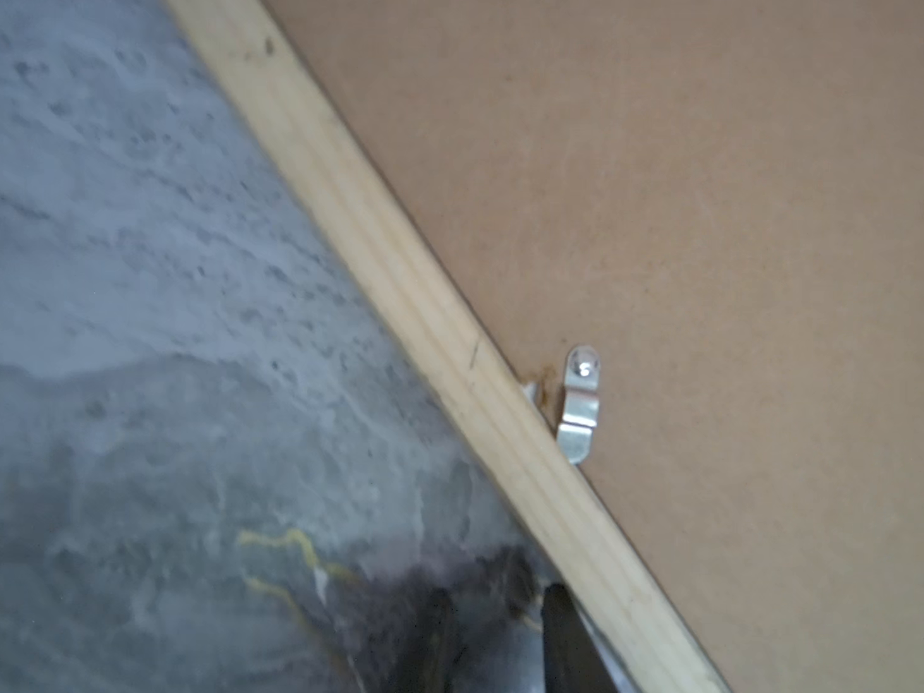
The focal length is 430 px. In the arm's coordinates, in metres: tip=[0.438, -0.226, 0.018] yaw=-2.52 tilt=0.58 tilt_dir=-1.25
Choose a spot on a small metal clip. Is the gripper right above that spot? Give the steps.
Small metal clip: pixel (579, 404)
Going straight down, the gripper lands at: (487, 601)
Gap right in the image ~ 0.022 m
Gap up in the image ~ 0.043 m
Image right, in the arm's axes = (cos(yaw), sin(yaw)) = (cos(-2.52), sin(-2.52)) = (-0.813, -0.582)
Image up, in the arm's axes = (-sin(yaw), cos(yaw)) = (0.582, -0.813)
Move = gap right * image right + gap up * image up = 0.022 * (-0.813, -0.582) + 0.043 * (0.582, -0.813) = (0.007, -0.048) m
Goal = tip + move = (0.438, -0.226) + (0.007, -0.048) = (0.445, -0.274) m
Length of the move = sqrt(0.007**2 + (-0.048)**2) = 0.049 m
Lined up (within 0.02 m)? 0.049 >= 0.02, so no
